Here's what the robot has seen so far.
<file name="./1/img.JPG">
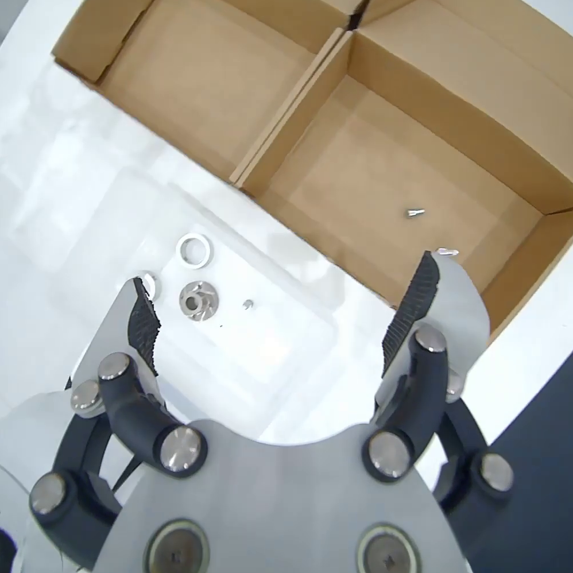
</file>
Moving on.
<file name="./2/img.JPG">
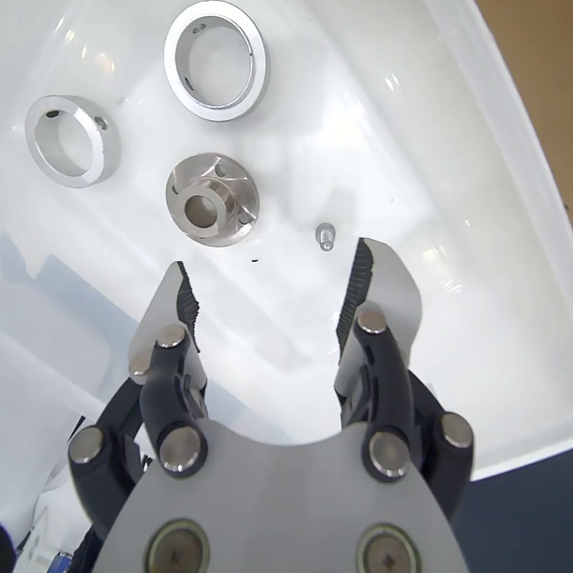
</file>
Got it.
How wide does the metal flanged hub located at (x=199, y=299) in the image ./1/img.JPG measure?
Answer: 0.051 metres
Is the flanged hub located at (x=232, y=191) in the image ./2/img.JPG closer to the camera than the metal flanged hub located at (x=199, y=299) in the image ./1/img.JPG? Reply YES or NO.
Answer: YES
